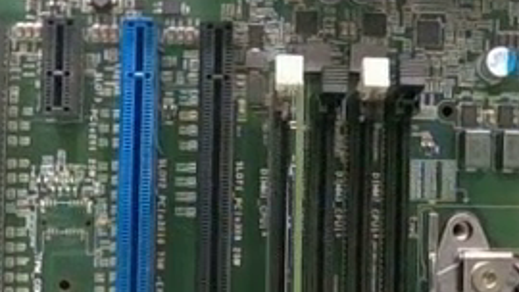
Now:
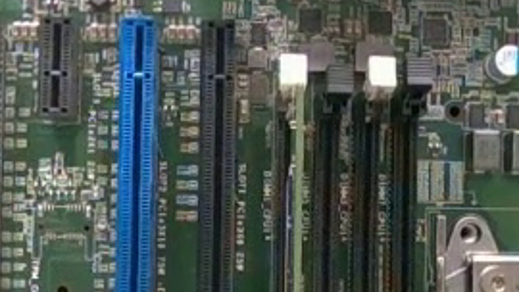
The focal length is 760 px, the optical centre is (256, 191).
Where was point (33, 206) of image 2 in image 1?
[36, 202]
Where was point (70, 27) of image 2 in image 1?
[72, 28]
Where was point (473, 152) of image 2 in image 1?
[465, 151]
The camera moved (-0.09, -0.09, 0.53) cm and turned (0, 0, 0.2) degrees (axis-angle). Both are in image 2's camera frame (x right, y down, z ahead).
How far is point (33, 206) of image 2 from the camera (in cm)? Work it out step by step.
Same point in image 1: (36, 202)
Lens distortion: small
Corrected for the turn = (36, 202) rotated by (0, 0, -0.2) degrees = (36, 203)
Disparity in x = 36 - 33 = 3 px, too small to triangulate
Depth by eye ~ 20.0 cm
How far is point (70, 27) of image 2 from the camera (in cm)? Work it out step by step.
Same point in image 1: (72, 28)
Lens distortion: small
Corrected for the turn = (72, 28) rotated by (0, 0, -0.2) degrees = (71, 29)
Disparity in y = 29 - 27 = 2 px, too small to triangulate
Depth by eye ~ 19.6 cm
